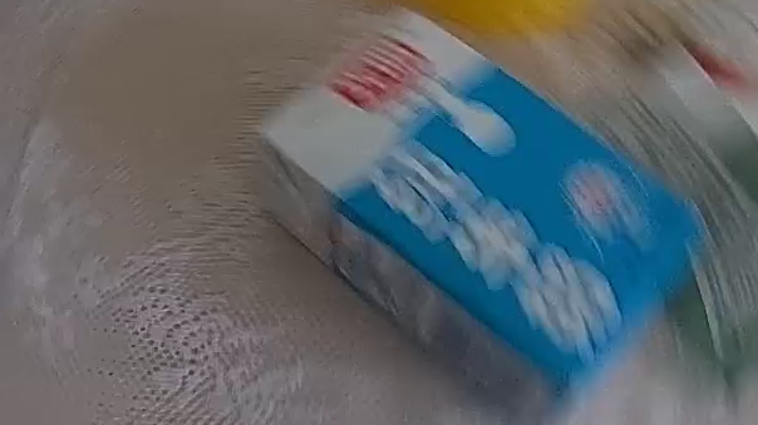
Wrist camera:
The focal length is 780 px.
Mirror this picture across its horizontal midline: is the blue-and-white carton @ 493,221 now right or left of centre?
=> Right.
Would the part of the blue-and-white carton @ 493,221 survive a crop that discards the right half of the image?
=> No.
